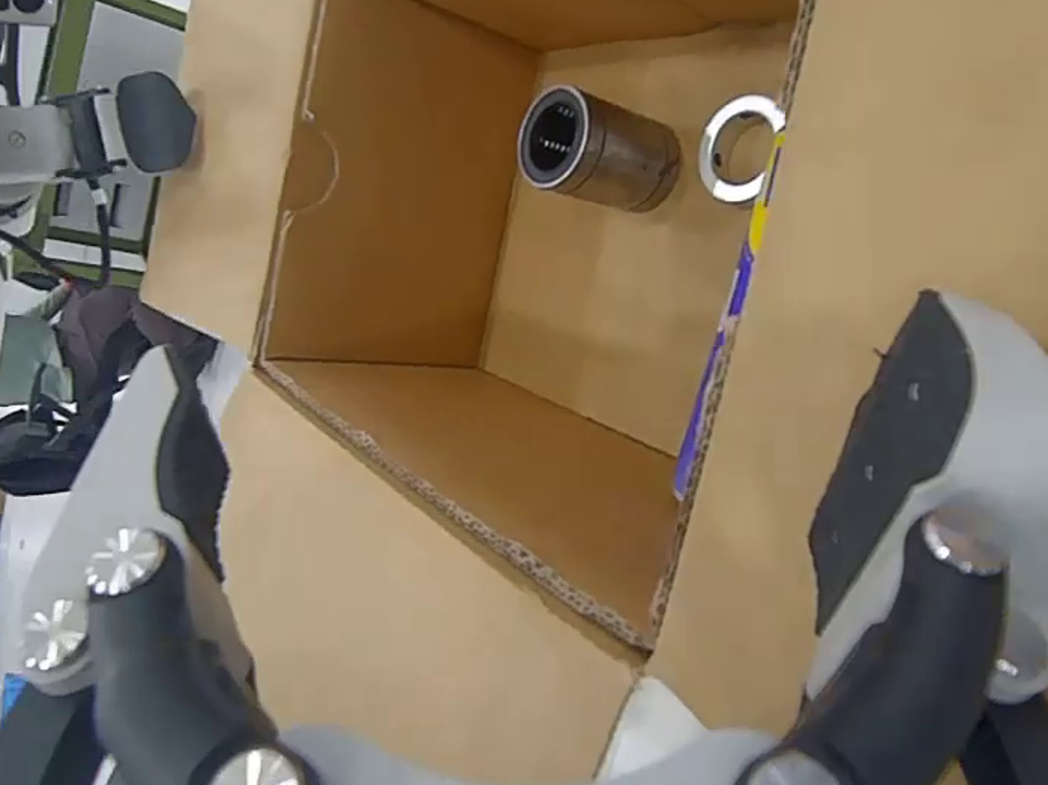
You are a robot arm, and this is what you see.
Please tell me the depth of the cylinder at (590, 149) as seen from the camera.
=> 33.8 cm.
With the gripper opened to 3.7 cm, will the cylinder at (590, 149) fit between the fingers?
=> No.
